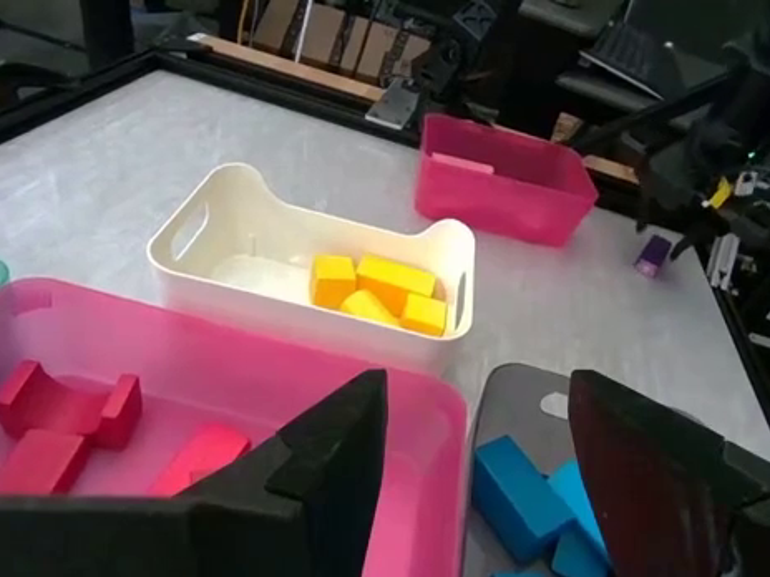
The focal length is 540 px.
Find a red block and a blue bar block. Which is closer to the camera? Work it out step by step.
Red block: pixel (40, 470), depth ≈ 26.1 cm
Blue bar block: pixel (520, 506), depth ≈ 30.0 cm
Compare the depths: 26.1 < 30.0
Closer to the camera: red block
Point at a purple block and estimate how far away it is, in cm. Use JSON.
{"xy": [657, 249], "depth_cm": 60.8}
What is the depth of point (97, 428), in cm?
28.9
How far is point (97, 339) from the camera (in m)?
0.308
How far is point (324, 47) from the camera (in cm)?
331.4
